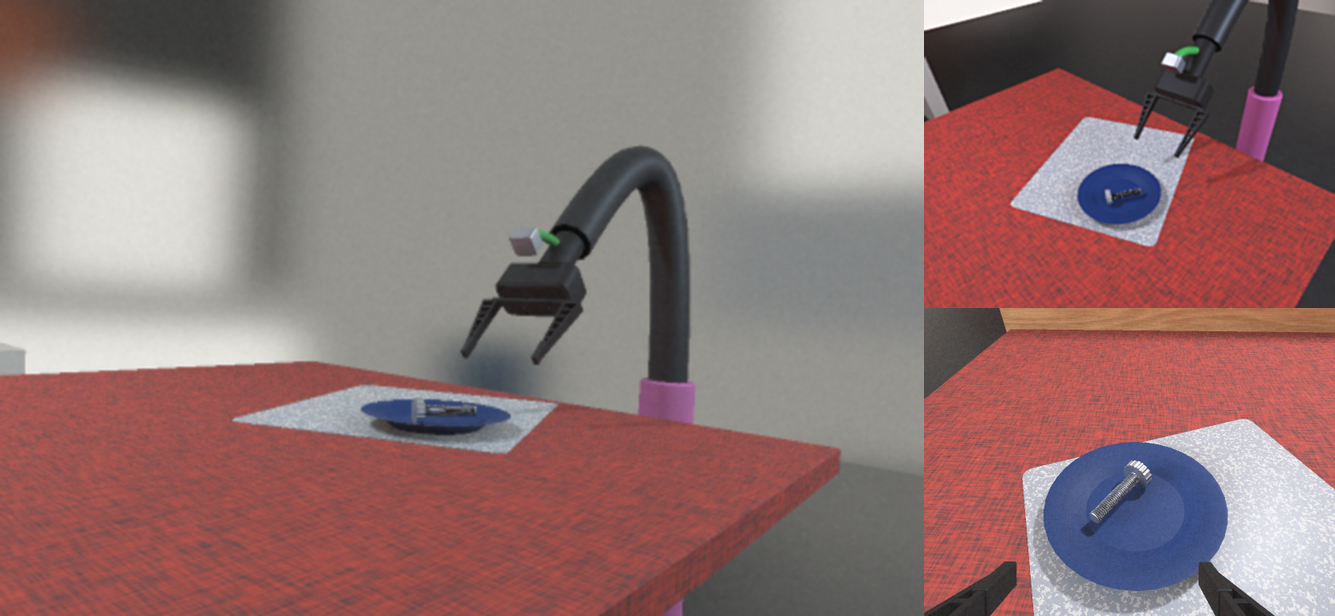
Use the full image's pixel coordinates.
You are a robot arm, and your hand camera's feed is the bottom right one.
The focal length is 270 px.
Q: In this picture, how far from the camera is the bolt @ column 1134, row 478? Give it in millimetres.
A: I'd say 253 mm.
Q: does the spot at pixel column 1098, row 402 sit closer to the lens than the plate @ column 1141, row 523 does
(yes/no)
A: No
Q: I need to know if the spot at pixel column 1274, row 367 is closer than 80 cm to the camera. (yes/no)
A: Yes
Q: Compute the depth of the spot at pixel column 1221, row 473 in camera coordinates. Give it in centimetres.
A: 28.9 cm, roughly.
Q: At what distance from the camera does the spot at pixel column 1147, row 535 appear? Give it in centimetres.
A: It's 23.0 cm away.
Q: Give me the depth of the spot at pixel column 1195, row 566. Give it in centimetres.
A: 19.8 cm.
